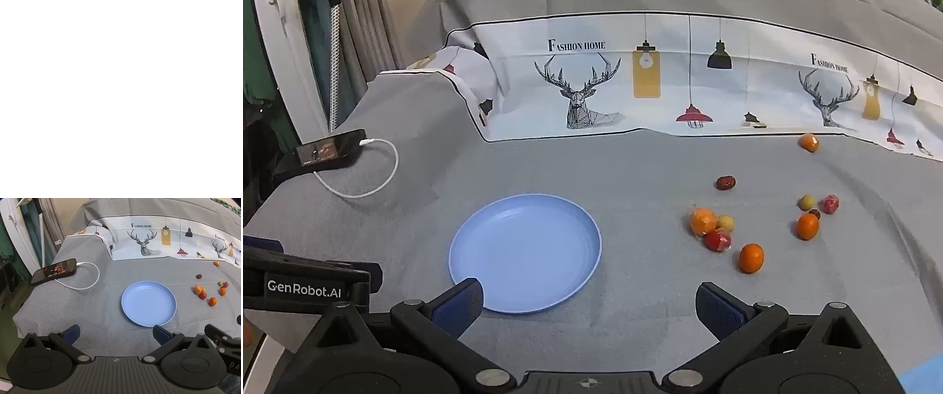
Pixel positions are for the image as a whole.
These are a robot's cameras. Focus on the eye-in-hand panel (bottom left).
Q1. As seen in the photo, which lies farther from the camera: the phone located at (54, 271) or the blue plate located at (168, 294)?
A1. The blue plate.

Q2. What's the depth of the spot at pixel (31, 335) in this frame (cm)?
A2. Approximately 7.6 centimetres.

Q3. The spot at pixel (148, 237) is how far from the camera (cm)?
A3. Approximately 60.0 centimetres.

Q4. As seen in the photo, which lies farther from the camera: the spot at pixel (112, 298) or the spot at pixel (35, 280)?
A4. The spot at pixel (112, 298).

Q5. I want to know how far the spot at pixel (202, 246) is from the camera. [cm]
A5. Approximately 54.8 centimetres.

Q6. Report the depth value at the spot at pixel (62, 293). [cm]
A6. Approximately 27.2 centimetres.

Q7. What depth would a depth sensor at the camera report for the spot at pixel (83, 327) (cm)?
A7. Approximately 27.8 centimetres.

